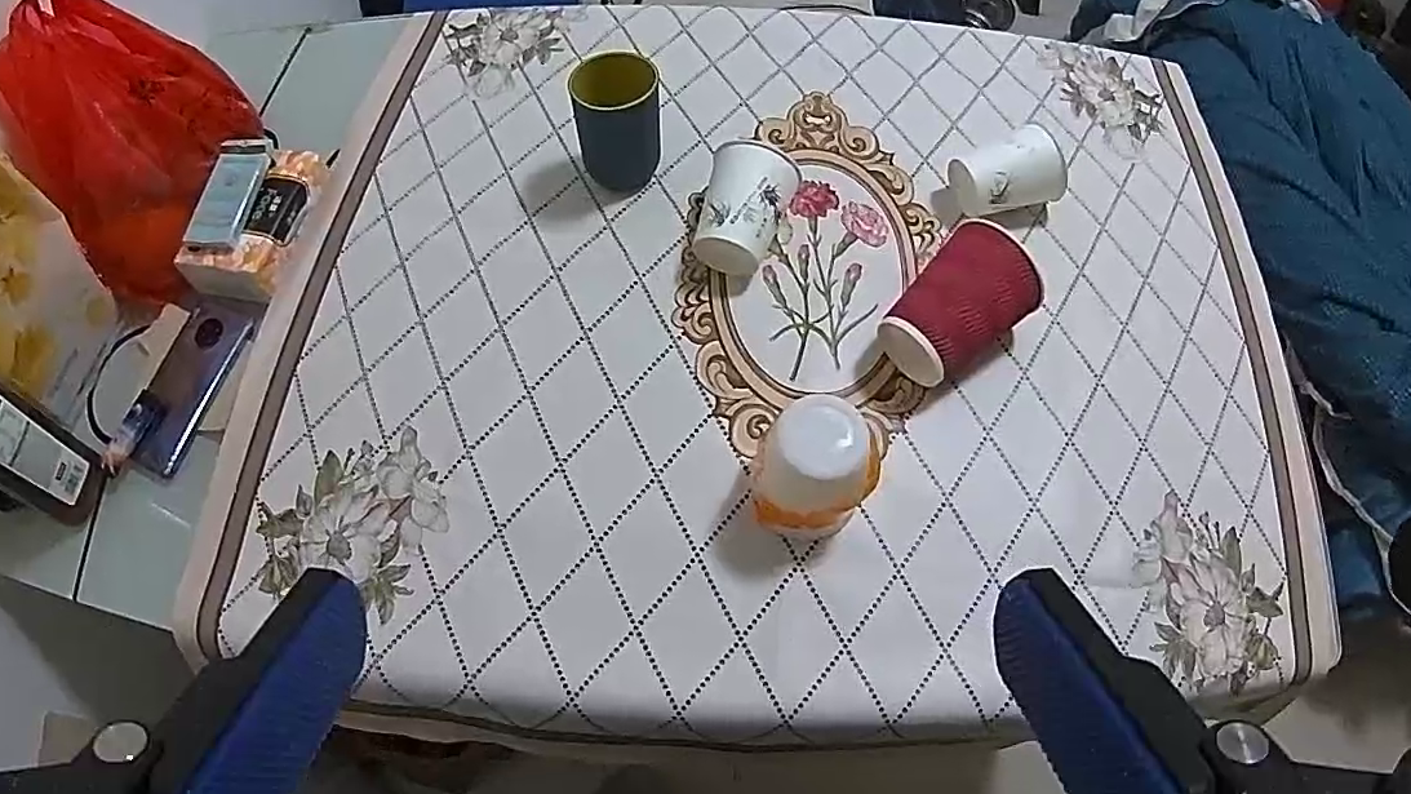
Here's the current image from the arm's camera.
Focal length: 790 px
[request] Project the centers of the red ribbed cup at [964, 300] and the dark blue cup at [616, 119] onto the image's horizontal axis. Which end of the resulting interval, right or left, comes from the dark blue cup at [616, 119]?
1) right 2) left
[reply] 2
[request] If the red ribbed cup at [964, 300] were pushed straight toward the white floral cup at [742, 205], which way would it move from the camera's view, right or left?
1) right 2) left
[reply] 2
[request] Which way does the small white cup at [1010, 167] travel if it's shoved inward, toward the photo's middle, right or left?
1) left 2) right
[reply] 1
